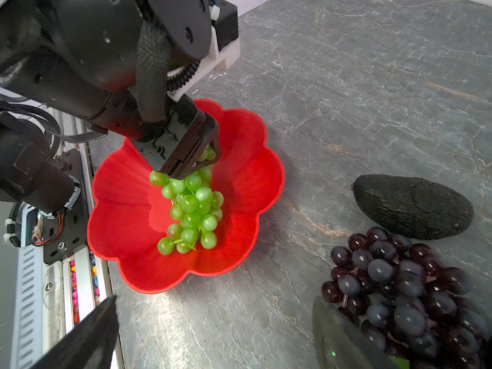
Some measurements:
**How wide should I open the fingers to get around the blackish avocado seen at 417,208 (metres)?**
approximately 0.054 m

**Who's farther from the camera here, the red fruit bowl or the blackish avocado seen at 417,208?**
the red fruit bowl

